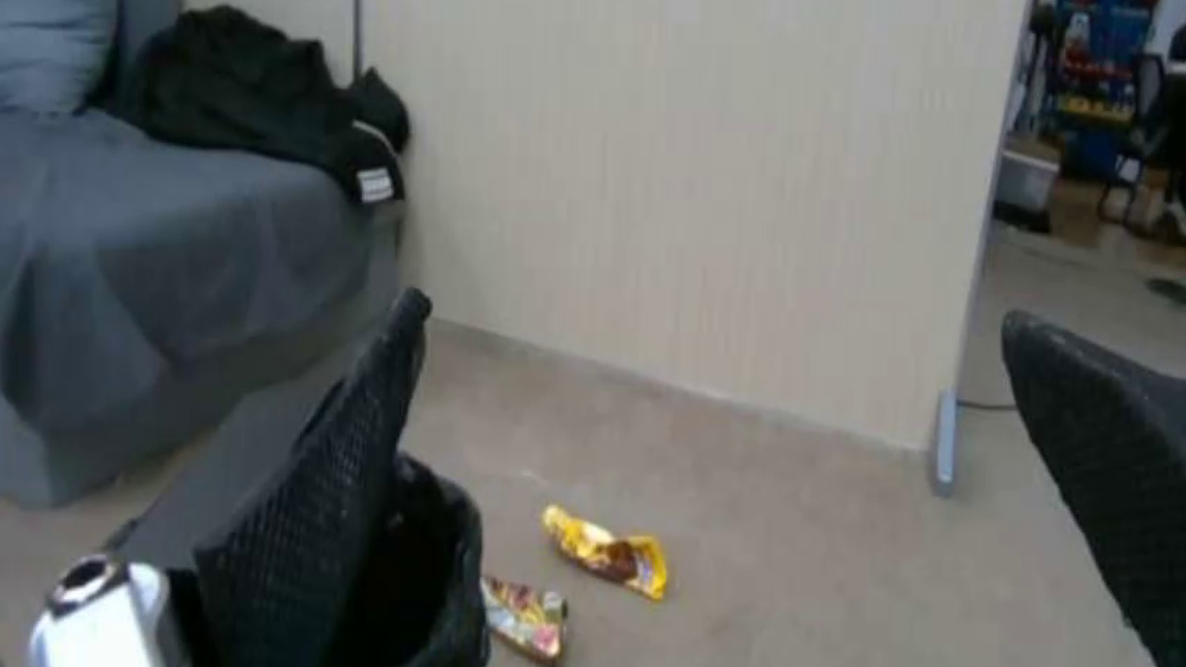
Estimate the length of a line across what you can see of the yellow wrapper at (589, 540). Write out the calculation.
Real size ≈ 18.3 cm
Edge pixels: (542, 519), (667, 574)
Size in pixels = √((667 - 542)² + (574 - 519)²) = 137 px
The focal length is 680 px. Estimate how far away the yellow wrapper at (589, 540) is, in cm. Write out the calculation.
Depth = focal length · real size / size in pixels = 680 · 18.3 / 137 = 90.8 cm
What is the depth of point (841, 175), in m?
1.310
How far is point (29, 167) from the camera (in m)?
0.956
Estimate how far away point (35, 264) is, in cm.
77.2
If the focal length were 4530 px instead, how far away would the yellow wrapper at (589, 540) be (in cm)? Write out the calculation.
Depth = focal length · real size / size in pixels = 4530 · 18.3 / 137 = 605.1 cm
